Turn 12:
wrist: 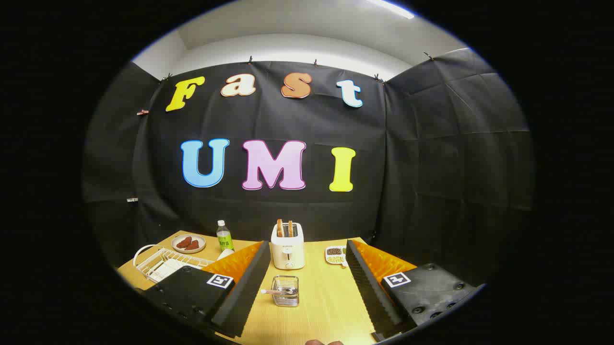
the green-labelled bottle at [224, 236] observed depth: 51.4 centimetres.
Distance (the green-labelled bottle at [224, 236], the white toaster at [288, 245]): 26.4 centimetres.
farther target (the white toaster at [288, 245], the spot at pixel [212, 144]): The spot at pixel [212, 144].
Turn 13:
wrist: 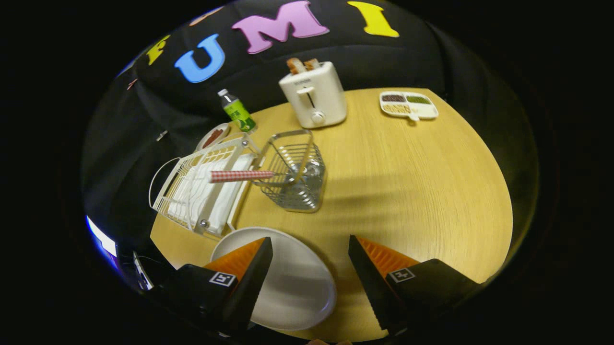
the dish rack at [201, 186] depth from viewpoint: 38.6 centimetres.
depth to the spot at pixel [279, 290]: 16.8 centimetres.
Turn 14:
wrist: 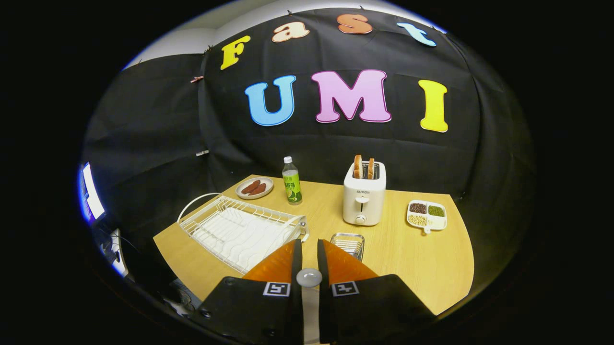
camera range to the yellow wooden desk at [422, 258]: 28.3 centimetres.
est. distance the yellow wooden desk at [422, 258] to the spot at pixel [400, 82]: 76.5 centimetres.
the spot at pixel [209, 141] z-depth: 92.5 centimetres.
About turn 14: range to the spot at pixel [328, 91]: 60.6 centimetres.
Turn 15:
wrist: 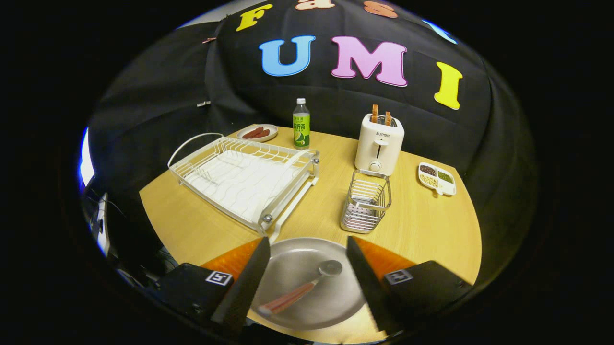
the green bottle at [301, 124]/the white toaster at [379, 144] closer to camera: The white toaster.
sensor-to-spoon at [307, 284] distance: 18.8 centimetres.
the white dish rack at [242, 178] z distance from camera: 40.8 centimetres.
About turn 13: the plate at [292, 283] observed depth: 17.1 centimetres.
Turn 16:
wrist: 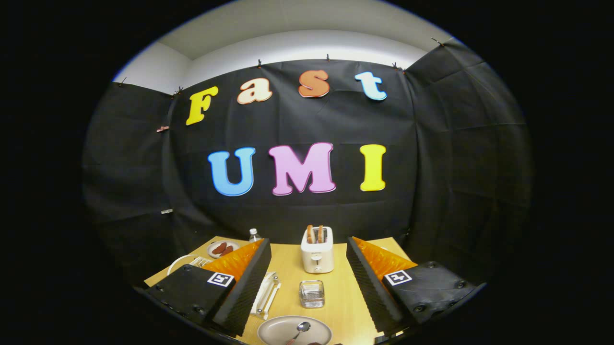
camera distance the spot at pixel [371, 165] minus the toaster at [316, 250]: 33.4 centimetres.
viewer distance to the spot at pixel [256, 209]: 85.3 centimetres.
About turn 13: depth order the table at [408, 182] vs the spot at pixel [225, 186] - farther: The spot at pixel [225, 186].
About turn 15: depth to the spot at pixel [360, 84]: 54.8 centimetres.
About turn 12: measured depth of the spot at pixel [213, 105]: 72.5 centimetres.
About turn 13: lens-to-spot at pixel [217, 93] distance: 56.6 centimetres.
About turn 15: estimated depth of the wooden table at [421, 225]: 28.2 centimetres.
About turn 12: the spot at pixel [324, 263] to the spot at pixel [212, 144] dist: 89.3 centimetres.
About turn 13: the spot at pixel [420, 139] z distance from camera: 25.7 centimetres.
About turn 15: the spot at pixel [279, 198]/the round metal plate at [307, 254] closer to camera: The round metal plate at [307, 254].
